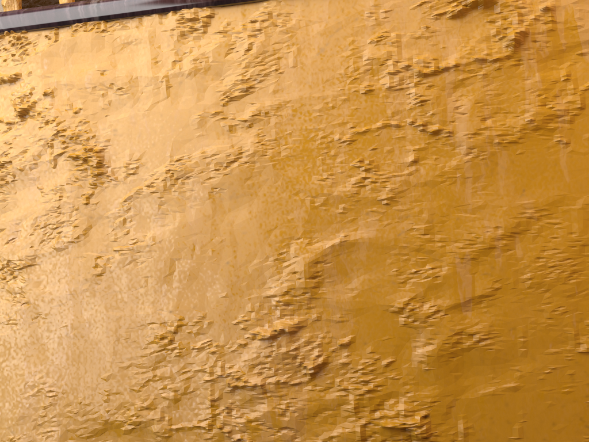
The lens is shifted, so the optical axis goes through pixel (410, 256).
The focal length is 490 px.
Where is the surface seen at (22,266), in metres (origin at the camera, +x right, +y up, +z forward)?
(-0.82, -0.02, 1.03)

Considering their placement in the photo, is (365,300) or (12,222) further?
(12,222)

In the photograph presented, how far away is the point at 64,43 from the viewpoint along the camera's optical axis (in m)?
1.04

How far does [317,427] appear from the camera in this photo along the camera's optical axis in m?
0.98

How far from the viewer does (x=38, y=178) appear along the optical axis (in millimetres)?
1044

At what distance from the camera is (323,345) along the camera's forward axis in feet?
3.22

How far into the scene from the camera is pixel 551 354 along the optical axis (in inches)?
37.1

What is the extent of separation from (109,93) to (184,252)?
1.24ft

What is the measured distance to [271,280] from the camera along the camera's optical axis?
0.99 m

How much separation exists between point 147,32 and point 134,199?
1.15ft

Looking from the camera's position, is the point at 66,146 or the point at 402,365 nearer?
the point at 402,365

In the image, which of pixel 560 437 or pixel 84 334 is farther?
pixel 84 334

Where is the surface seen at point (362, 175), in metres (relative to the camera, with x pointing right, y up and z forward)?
(-0.10, 0.16, 0.98)

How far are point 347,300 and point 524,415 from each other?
1.36 feet

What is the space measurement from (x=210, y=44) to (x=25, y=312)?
0.68 m

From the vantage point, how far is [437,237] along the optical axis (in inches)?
38.0

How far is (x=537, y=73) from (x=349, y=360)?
26.3 inches

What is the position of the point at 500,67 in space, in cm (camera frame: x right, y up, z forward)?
(17, 37, 96)

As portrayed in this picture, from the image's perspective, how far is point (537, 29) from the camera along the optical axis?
95cm

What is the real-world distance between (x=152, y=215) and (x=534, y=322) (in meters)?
0.81

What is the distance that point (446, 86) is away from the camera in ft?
3.18
